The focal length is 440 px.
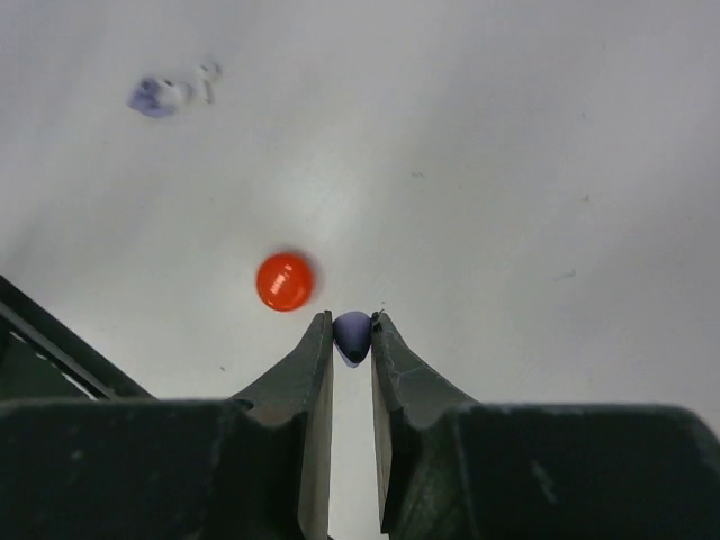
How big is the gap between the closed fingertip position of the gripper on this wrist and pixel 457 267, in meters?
0.213

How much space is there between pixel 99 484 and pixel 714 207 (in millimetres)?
391

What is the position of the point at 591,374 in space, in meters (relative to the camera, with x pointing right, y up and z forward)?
(0.179, -0.079, 0.337)

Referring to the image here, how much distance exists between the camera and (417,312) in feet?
1.171

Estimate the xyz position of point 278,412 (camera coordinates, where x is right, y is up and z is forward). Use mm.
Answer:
(-13, -23, 71)

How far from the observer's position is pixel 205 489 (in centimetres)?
3.1

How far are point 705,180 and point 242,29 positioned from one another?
36.9 centimetres

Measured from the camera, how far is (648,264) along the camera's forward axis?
0.320 metres

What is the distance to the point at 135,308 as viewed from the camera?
40.8 cm

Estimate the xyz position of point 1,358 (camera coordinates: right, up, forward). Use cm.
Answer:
(-36.2, -8.8, 44.0)

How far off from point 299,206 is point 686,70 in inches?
11.65

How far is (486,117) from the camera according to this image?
329 millimetres

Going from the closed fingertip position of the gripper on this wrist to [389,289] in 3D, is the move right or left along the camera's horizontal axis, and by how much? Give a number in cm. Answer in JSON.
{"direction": "right", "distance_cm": 2.6}

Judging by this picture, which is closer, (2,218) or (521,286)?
(521,286)

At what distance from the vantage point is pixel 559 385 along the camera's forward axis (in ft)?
1.123

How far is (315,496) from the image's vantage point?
6.6 centimetres

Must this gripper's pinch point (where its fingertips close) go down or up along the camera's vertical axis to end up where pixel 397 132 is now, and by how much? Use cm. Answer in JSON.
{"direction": "up", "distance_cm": 12.6}

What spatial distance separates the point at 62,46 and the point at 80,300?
231mm

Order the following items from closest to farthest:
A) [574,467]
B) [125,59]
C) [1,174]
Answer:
1. [574,467]
2. [125,59]
3. [1,174]

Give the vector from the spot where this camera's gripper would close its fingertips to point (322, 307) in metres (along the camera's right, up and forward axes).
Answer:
(-0.030, -0.014, 0.223)

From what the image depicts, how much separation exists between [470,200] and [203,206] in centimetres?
22.7

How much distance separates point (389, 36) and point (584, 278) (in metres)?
0.237

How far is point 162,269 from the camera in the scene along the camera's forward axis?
15.65 inches

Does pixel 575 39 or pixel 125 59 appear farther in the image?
pixel 125 59

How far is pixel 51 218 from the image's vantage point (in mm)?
414

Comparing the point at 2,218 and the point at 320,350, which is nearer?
the point at 320,350

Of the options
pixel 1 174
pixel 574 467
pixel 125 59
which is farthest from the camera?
pixel 1 174
